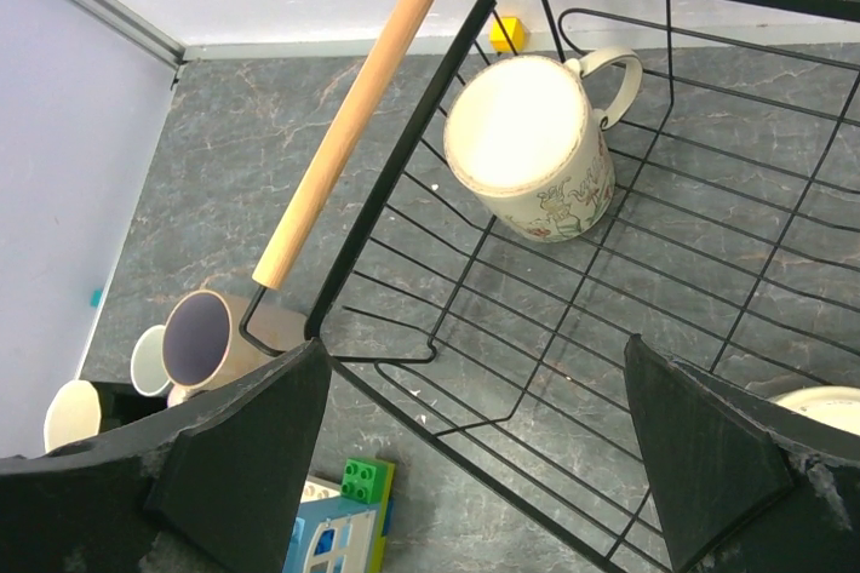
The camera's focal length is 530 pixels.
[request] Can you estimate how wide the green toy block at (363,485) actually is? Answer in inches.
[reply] ~1.4 inches.
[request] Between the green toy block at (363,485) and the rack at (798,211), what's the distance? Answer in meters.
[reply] ~0.409 meters.
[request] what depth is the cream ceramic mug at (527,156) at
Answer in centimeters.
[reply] ~33.6 centimeters.
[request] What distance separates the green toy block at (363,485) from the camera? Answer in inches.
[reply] ~17.4 inches.
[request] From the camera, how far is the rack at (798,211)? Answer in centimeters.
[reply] ~39.2 centimeters.
